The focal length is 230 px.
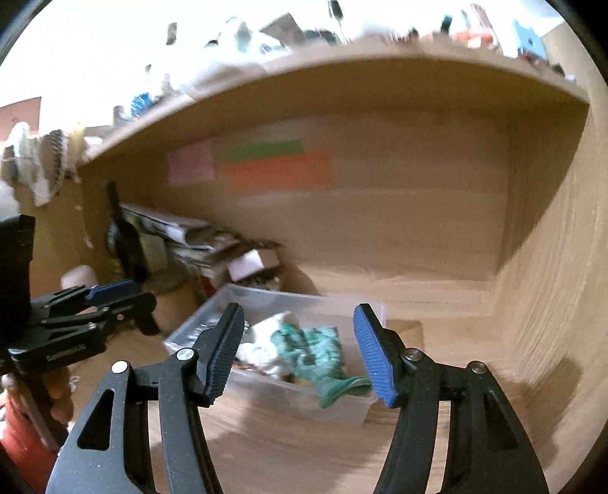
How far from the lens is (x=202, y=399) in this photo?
0.06m

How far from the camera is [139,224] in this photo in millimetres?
377

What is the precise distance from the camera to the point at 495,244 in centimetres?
30.2

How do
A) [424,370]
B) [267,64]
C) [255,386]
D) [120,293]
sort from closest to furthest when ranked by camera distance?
1. [424,370]
2. [267,64]
3. [120,293]
4. [255,386]

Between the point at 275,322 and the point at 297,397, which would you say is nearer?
the point at 297,397

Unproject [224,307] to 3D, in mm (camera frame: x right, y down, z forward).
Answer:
(-122, 90, 362)

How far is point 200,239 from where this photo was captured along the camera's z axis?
16.06 inches

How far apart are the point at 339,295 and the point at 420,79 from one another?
1.256 feet

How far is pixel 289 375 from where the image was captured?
22.4cm

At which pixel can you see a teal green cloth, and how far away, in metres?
(315,353), 0.213 metres

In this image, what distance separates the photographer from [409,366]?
2.71 inches

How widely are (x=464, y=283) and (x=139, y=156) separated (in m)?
0.74

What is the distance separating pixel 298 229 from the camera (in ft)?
1.39

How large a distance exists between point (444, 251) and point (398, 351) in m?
0.34

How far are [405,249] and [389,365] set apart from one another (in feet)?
1.11

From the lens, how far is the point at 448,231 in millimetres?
332

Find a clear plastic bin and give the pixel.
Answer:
(342, 409)

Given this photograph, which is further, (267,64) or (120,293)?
(120,293)

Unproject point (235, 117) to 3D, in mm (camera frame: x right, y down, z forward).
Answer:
(-89, -188, 279)
